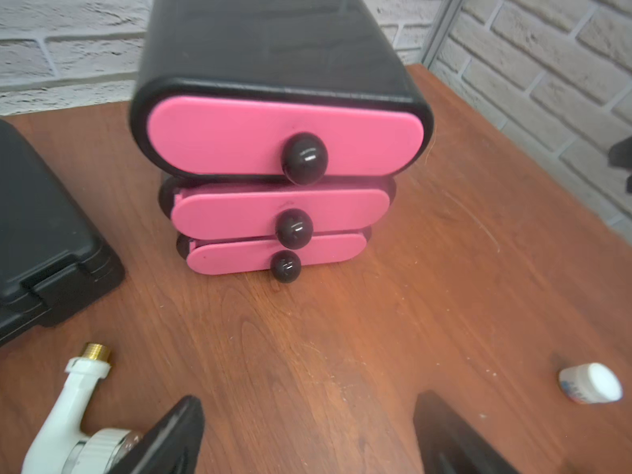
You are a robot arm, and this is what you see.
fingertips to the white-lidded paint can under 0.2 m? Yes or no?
no
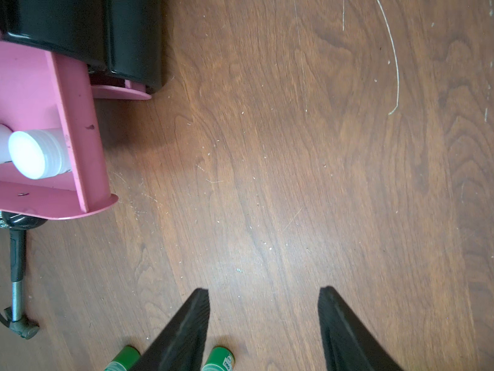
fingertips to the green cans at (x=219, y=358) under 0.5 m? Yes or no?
yes
